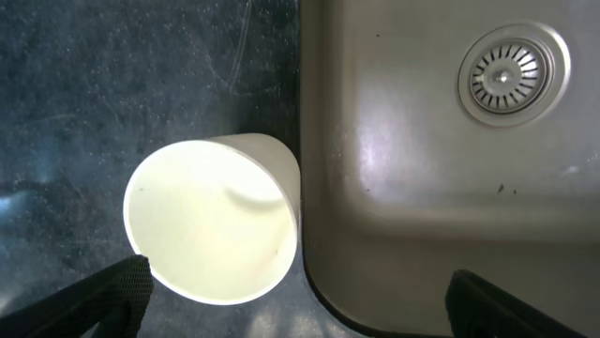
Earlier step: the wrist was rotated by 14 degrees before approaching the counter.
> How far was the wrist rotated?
The wrist was rotated by 14 degrees.
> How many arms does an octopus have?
An octopus has eight arms.
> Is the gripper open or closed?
It is open.
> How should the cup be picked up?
Grip it gently by its sides and lift it straight without squeezing too hard.
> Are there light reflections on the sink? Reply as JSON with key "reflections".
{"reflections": true}
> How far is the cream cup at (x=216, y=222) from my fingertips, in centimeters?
9.3
